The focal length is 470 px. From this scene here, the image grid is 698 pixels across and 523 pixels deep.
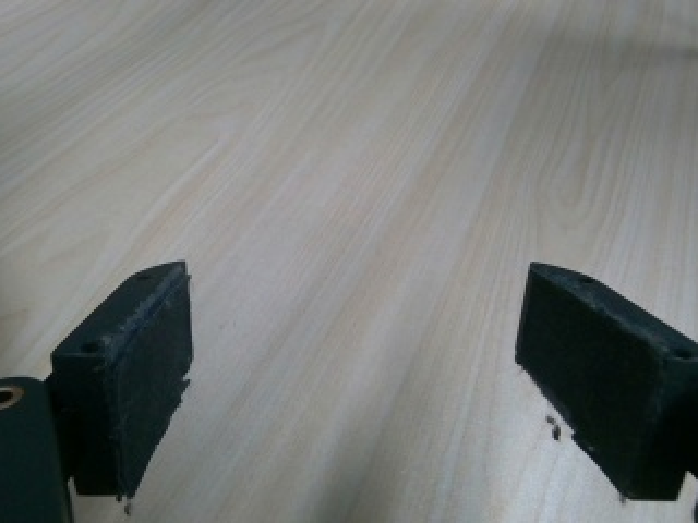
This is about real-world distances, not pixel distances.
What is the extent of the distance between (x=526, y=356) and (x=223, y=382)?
0.094 meters

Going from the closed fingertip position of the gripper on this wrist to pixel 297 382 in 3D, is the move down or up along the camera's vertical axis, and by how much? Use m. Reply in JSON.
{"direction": "down", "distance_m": 0.033}

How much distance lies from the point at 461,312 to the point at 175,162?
0.141 meters

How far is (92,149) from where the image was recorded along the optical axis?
21.3 centimetres

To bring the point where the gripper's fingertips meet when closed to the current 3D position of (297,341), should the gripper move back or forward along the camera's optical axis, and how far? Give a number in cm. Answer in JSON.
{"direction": "forward", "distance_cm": 4.8}

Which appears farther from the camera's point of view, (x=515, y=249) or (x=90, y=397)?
(x=515, y=249)

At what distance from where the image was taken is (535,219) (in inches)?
8.06

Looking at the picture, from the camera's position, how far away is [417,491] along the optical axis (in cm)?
13.6

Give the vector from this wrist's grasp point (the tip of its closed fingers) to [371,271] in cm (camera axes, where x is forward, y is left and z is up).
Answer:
(6.9, -0.7, 0.3)

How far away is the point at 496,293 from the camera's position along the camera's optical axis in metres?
0.180

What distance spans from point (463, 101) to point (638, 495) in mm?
216

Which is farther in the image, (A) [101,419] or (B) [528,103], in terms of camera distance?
(B) [528,103]

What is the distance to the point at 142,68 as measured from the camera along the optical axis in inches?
10.02

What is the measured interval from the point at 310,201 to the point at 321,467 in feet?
0.353

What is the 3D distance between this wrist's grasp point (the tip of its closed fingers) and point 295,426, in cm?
5.7

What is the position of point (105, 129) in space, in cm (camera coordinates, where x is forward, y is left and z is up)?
(22.2, 11.9, 6.5)

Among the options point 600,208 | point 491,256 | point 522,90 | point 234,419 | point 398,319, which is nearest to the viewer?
point 234,419

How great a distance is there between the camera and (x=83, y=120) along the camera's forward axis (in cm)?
22.5

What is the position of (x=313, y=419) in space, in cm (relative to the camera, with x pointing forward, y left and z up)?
(14.6, 1.1, -4.9)

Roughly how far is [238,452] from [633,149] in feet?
0.741

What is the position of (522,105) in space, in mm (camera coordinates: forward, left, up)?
(254, -90, 82)

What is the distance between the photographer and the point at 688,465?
0.073m

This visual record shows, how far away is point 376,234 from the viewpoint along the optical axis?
0.633ft

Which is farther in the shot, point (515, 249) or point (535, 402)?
point (515, 249)

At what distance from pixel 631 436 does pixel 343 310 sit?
10.6cm

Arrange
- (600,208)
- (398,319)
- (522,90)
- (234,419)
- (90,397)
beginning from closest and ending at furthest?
(90,397), (234,419), (398,319), (600,208), (522,90)

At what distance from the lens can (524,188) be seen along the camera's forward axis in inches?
8.48
